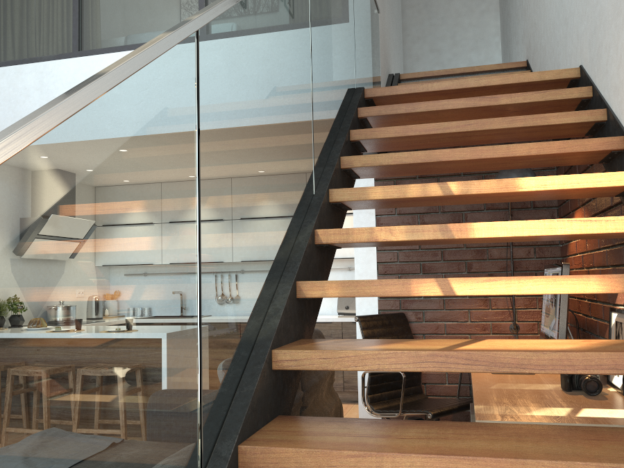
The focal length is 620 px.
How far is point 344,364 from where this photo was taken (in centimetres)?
152

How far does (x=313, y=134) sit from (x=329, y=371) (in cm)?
112

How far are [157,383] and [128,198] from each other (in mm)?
327

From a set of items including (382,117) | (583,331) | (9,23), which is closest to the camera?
(382,117)

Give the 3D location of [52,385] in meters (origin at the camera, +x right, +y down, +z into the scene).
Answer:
(-0.34, 0.20, 0.80)

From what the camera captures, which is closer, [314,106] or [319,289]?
[319,289]

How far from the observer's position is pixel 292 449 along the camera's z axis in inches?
50.4

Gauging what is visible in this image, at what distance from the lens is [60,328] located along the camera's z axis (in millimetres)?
818

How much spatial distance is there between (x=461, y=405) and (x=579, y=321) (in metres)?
0.82

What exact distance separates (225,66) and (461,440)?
1.00 metres

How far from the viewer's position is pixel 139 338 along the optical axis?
1.02 m

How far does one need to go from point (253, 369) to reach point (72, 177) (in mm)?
780

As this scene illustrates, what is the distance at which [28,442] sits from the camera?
747mm

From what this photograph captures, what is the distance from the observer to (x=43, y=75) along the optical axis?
16.7 feet

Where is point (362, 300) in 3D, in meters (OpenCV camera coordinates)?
(0.36, 0.47, 4.34)

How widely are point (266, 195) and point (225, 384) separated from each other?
22.4 inches

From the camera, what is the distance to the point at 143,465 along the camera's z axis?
39.8 inches

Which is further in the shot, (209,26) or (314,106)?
(314,106)

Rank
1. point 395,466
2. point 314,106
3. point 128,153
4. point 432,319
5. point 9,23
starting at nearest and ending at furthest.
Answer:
point 128,153 → point 395,466 → point 314,106 → point 432,319 → point 9,23

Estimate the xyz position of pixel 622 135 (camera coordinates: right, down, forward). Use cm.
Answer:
(119, -38, 238)

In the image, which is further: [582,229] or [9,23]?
[9,23]

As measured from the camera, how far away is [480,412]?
7.06 feet

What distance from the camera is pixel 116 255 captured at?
3.14 ft
